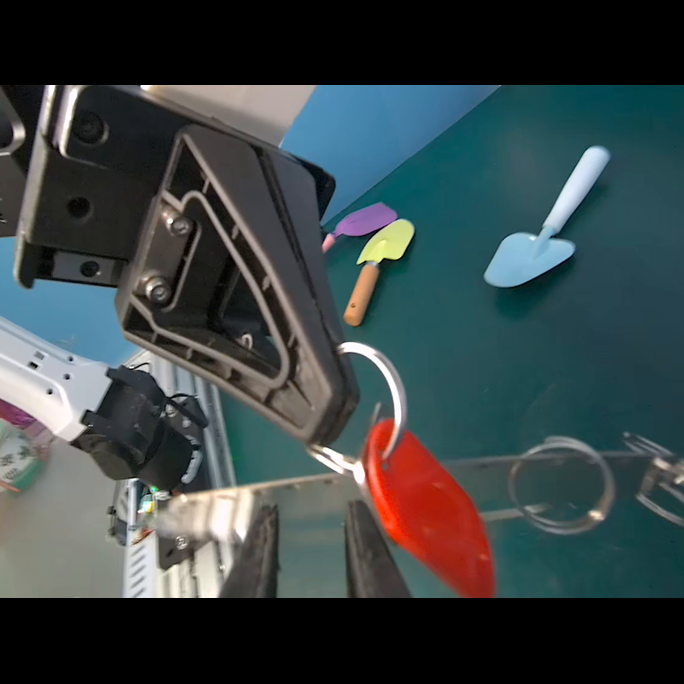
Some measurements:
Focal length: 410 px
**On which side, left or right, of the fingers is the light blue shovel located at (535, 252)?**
Right

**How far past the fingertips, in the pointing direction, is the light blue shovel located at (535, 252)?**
13.3 in

